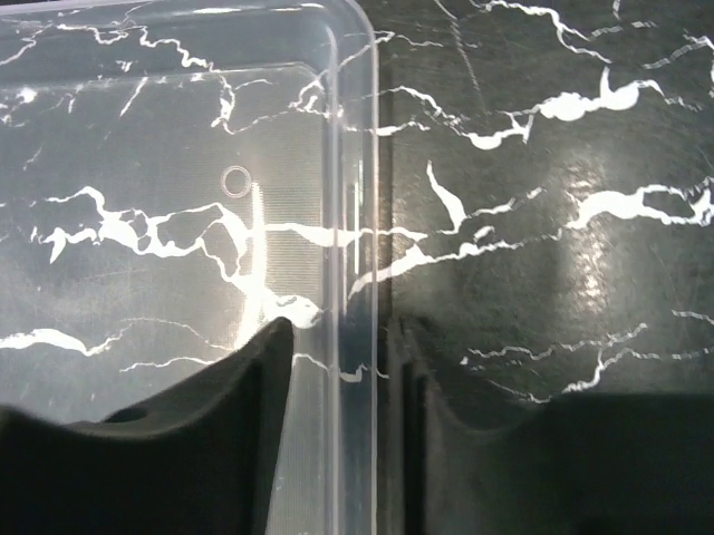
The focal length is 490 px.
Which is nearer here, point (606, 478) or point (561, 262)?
point (606, 478)

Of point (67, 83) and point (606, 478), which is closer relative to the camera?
point (606, 478)

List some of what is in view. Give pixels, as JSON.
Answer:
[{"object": "clear plastic tray", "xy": [367, 167]}]

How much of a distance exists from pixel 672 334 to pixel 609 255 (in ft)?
0.100

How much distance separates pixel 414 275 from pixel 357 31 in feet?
0.272

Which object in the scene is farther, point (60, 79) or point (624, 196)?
point (60, 79)

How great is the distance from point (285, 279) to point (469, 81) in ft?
0.292

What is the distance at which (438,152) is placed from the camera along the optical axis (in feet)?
0.516

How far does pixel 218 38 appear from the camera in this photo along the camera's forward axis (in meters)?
0.170

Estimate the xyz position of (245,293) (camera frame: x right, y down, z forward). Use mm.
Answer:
(-39, 9, 170)

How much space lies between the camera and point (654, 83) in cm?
14.5

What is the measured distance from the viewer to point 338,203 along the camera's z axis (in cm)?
16.3

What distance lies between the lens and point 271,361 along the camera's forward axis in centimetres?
11.5

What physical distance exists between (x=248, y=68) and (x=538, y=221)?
0.362ft

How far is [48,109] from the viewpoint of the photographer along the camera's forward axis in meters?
0.183

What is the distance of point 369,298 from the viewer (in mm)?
162

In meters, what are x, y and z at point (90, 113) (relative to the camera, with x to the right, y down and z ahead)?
(-0.098, -0.057, 0.180)

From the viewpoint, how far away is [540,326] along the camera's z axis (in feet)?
0.500
